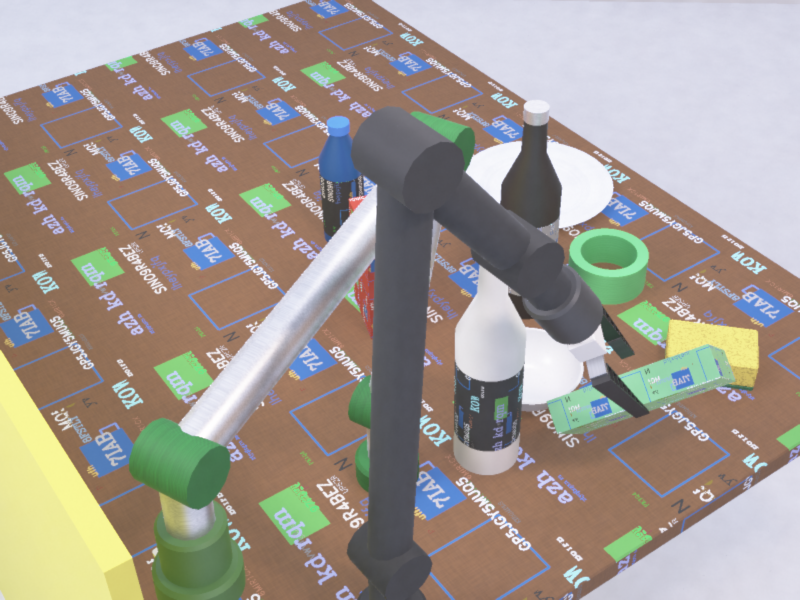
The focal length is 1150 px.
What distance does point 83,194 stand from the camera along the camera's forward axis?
1.761 meters

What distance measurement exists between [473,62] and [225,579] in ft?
9.623

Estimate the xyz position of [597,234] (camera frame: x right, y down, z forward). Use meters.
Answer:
(0.271, -0.090, 1.580)

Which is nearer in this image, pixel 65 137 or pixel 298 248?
pixel 298 248

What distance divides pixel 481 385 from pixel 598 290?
0.365 meters

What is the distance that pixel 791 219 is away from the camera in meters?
3.046

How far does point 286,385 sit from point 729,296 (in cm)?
60.6

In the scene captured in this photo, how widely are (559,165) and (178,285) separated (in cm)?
61.6

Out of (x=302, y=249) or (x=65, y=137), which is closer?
(x=302, y=249)

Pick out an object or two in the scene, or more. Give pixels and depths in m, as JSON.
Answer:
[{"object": "box", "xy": [646, 388], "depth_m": 1.193}]

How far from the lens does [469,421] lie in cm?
127.2

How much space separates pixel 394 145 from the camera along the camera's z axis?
797 mm

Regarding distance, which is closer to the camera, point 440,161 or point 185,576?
point 440,161

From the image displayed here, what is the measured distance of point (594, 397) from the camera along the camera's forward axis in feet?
3.989

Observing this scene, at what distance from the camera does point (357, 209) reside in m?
1.073

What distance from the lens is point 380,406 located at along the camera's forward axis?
95.0 cm

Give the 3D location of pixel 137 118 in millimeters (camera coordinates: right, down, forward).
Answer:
(-439, -304, 1927)

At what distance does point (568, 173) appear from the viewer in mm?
1770
